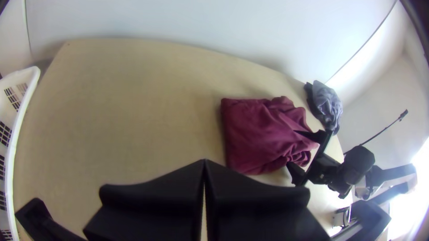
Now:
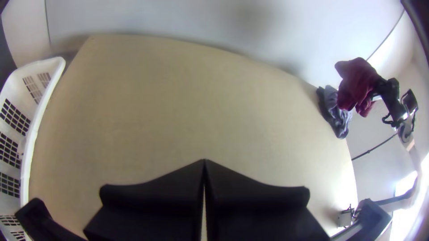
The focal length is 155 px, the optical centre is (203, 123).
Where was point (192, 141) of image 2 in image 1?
[170, 148]
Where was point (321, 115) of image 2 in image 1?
[309, 112]
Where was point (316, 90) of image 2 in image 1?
[303, 86]
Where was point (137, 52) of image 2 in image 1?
[113, 56]
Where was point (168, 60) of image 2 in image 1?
[145, 62]
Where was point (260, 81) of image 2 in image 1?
[244, 79]
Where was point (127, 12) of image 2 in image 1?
[105, 14]
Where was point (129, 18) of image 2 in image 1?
[107, 20]
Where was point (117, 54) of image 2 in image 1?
[93, 59]
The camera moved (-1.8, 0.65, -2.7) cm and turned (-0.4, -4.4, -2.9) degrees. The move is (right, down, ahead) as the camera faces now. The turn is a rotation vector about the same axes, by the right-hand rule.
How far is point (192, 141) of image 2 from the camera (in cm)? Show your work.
Same point in image 1: (170, 148)
Lens distortion: small
With the camera's turn undone = (170, 148) rotated by (0.4, 4.4, 2.9) degrees = (181, 145)
Parallax in x = 181 - 192 = -11 px
Pixels from centre = 181 - 203 = -22 px
Depth = (focal length · move right - pixels from centre · move ahead) / parallax = (155 · (-1.8) - (-22) · (-2.7)) / (-11) = (-279 - 59.4) / (-11) = -338.4 / (-11) = 30.8 cm
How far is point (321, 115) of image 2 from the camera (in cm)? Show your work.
Same point in image 1: (309, 112)
Lens distortion: too large to triangulate
Depth by eye ≈ 55.6 cm
